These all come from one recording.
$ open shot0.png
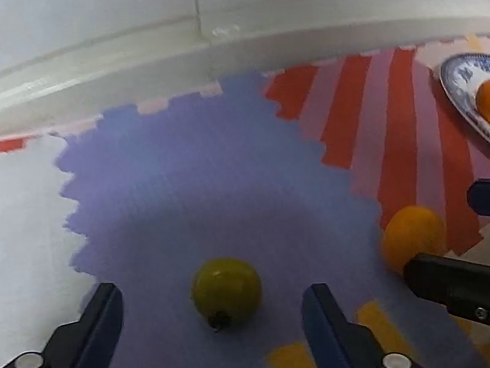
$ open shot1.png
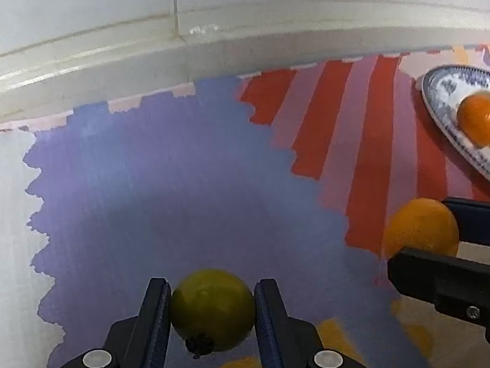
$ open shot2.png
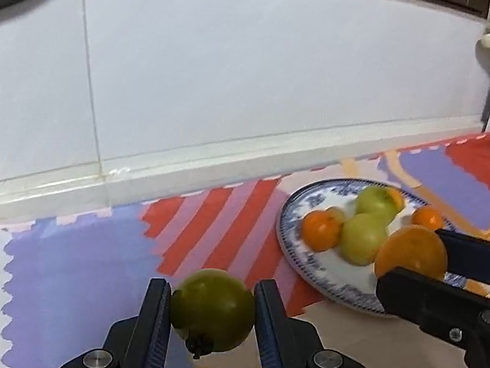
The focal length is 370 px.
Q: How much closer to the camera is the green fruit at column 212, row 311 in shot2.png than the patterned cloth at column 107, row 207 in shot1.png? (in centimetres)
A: 8.6
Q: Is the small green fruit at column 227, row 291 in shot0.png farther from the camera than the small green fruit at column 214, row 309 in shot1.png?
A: yes
